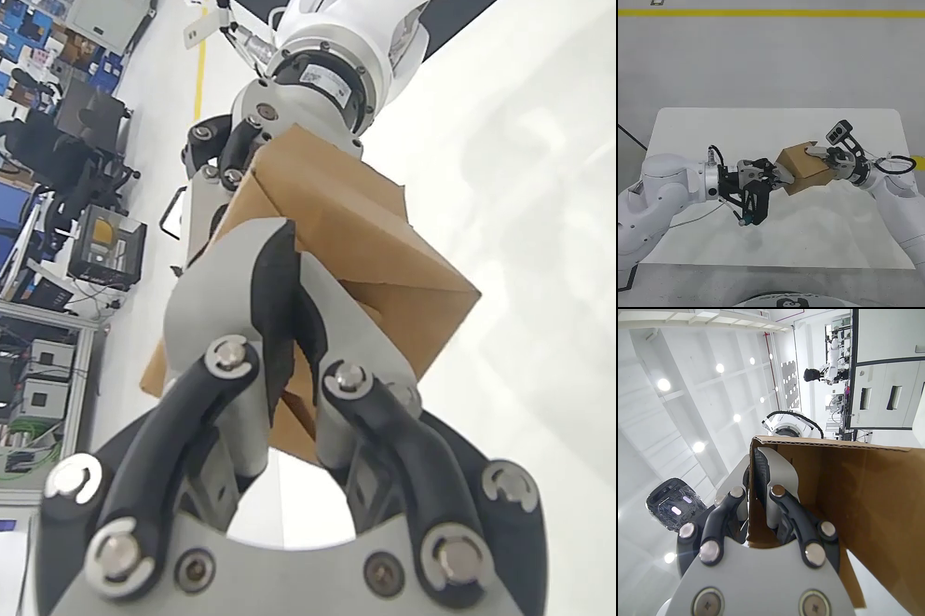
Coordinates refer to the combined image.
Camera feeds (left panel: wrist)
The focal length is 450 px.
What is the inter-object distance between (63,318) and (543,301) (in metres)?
3.225

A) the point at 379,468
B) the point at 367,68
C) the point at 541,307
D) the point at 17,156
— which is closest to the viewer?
the point at 379,468

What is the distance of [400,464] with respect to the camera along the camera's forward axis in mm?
77

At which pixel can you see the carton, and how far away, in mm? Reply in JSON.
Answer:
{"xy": [378, 248], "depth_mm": 148}

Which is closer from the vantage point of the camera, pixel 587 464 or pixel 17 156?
pixel 587 464

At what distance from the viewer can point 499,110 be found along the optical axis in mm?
466

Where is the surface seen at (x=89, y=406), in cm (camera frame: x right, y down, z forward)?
(-150.0, 67.5, 306.1)

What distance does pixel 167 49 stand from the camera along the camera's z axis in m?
4.001

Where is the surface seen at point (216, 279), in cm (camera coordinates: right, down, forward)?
(-2.2, -0.7, 10.5)

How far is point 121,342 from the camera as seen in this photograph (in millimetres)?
2942

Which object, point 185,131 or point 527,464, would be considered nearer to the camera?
point 527,464

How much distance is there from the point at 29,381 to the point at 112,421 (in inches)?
24.18

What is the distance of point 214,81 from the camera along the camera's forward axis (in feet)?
9.573

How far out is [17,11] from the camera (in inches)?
218.48

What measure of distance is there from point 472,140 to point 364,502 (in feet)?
1.596

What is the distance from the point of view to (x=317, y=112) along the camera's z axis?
0.768 ft

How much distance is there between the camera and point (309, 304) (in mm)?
114
